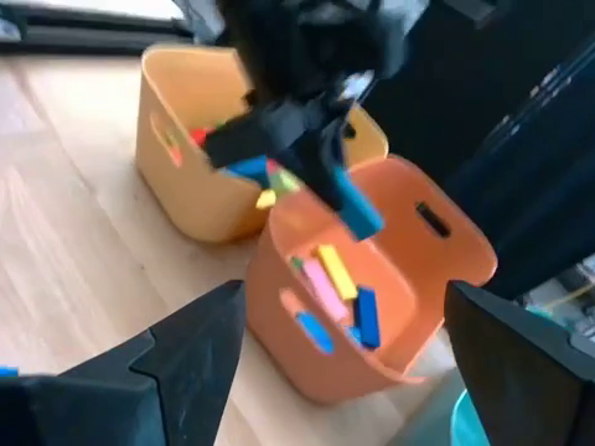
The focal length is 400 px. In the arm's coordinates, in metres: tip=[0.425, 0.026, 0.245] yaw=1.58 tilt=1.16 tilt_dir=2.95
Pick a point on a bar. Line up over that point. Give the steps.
Bar: at (357, 213)
Going straight down, the gripper lands: below the picture
Error right in the picture: about 0.078 m
Error up in the picture: about 0.158 m
Picture right, in the arm's axes = (cos(yaw), sin(yaw)) = (cos(1.58), sin(1.58)) = (-0.009, 1.000)
Picture up, in the arm's axes = (-sin(yaw), cos(yaw)) = (-1.000, -0.009)
Move = error right * picture right + error up * picture up = 0.078 * (-0.009, 1.000) + 0.158 * (-1.000, -0.009) = (-0.159, 0.077) m
Goal = tip + move = (0.425, 0.026) + (-0.159, 0.077) = (0.266, 0.103) m
Distance to move = sqrt((-0.159)^2 + 0.077^2) = 0.177 m
Lined up before moving (within 0.02 m)? 0.177 >= 0.02, so no
